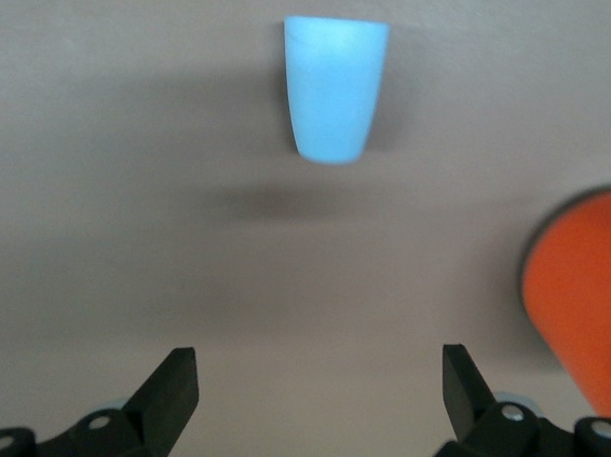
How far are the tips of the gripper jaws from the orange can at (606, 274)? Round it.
Something like 25 centimetres.

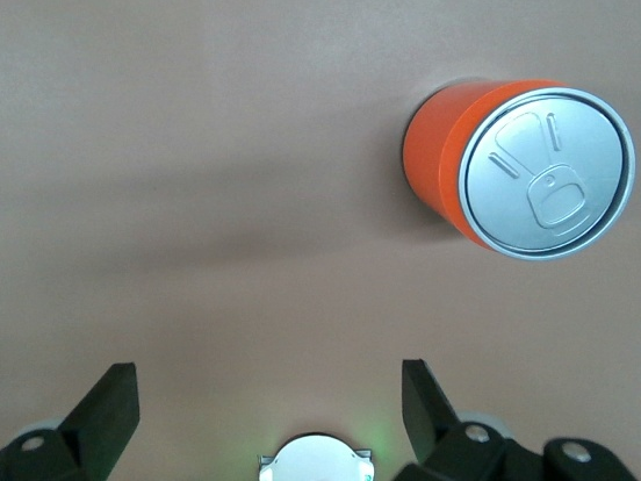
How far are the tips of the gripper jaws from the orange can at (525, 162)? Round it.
Something like 35 centimetres.

